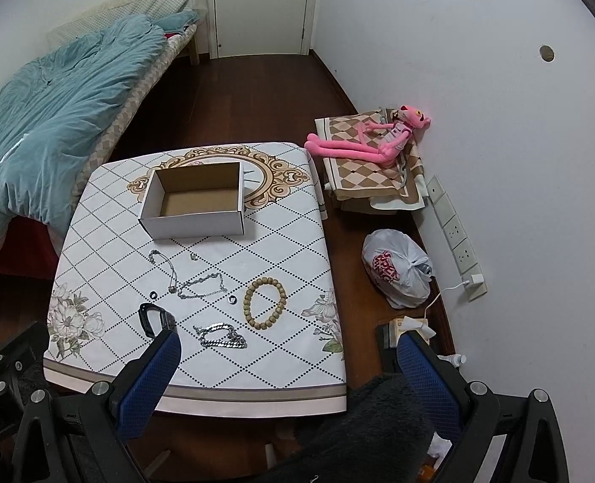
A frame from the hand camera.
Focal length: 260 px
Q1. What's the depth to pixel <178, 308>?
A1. Approx. 38.1 cm.

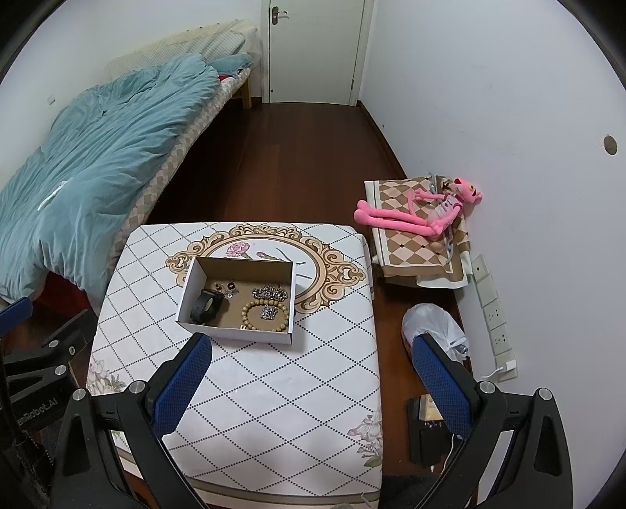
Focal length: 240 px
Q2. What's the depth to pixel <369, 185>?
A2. Approx. 99.4 cm.

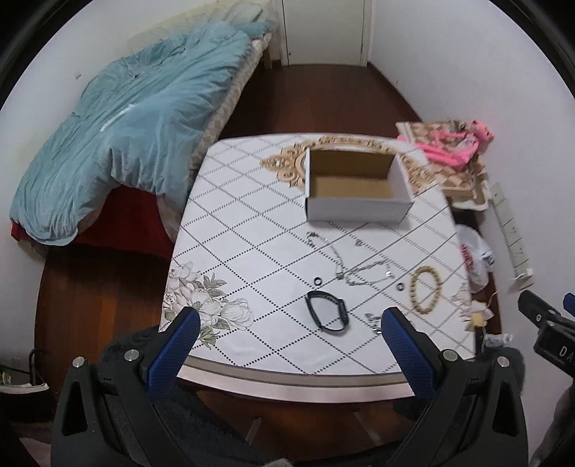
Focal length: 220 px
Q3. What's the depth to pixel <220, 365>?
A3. Approx. 29.5 cm.

